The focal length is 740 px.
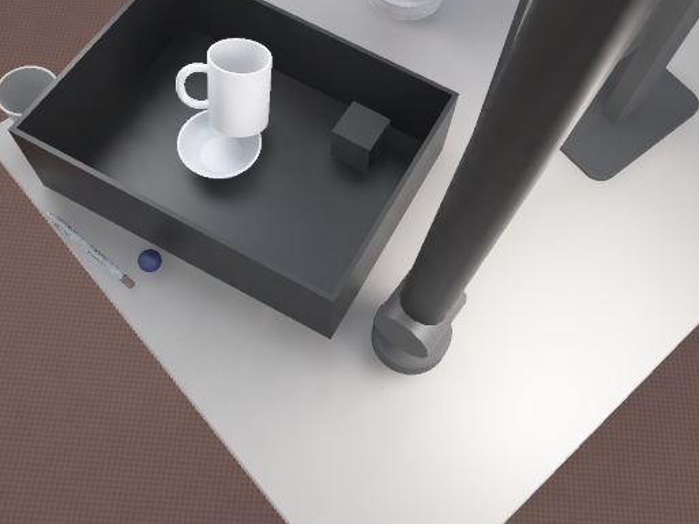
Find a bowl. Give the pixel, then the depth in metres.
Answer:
[215,149], 0.946 metres

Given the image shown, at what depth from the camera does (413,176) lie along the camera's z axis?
33.10 inches

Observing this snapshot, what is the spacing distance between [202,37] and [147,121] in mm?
152

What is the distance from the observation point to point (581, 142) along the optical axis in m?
0.975

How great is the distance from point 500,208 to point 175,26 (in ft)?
2.194

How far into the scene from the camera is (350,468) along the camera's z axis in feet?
2.629

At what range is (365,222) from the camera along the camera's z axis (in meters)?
0.919

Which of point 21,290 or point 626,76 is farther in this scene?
point 21,290

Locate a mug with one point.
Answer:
[230, 91]

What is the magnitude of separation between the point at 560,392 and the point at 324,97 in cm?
48.3

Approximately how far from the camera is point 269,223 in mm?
911

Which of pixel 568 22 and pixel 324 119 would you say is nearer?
pixel 568 22

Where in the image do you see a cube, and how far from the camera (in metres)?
[360,136], 0.906 metres

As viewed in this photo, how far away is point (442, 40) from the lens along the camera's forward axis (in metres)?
1.046

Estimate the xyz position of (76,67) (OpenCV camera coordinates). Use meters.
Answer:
(-0.309, -0.222, 0.856)

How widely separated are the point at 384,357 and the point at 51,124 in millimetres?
464

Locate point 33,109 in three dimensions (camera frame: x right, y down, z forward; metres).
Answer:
(-0.344, -0.166, 0.824)

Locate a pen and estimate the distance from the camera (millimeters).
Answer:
(91, 251), 879 millimeters

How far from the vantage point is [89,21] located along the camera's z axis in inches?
85.71

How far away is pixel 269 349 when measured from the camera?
851mm
